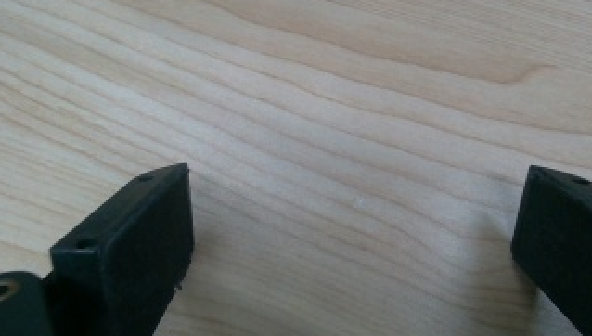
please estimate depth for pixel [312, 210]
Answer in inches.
4.2 inches

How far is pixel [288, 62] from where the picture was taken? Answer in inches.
5.2 inches

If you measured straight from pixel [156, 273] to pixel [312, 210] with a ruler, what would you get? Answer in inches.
1.8 inches

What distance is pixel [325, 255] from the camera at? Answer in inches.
4.0 inches

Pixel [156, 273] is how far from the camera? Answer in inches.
3.0 inches

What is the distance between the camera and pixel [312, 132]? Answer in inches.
4.7 inches

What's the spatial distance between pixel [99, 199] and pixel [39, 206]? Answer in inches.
0.6 inches

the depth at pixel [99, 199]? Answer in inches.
4.4 inches

